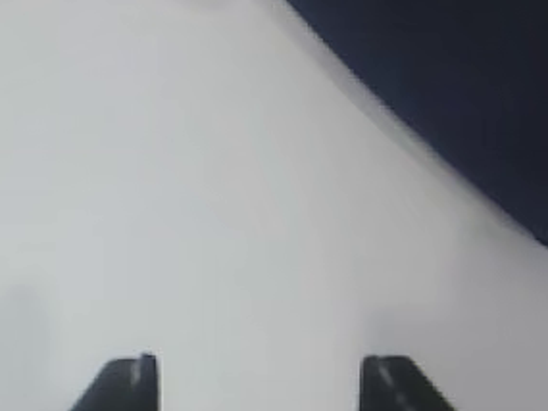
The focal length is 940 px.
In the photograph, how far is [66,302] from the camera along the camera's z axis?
303 mm

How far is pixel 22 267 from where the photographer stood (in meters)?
0.310

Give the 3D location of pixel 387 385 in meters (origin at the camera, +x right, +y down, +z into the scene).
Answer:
(0.013, 0.020, 0.108)

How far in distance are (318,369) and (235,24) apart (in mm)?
161

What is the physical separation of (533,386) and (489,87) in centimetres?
9.5

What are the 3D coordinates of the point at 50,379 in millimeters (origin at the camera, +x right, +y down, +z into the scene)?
(-68, 53, 287)

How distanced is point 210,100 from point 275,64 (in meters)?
0.033

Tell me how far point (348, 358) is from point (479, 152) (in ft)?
0.282

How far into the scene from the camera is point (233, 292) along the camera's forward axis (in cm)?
30.9

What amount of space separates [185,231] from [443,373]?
0.319 ft

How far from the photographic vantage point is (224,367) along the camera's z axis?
292 mm

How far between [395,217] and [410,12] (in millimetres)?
71

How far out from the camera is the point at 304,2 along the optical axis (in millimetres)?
376

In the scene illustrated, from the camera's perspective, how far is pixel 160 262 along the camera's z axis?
315 millimetres

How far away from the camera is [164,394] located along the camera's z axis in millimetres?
285

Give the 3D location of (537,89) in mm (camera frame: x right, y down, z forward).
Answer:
(80, -36, 290)

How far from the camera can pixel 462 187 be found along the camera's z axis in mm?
343

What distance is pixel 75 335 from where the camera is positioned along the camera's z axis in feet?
0.972
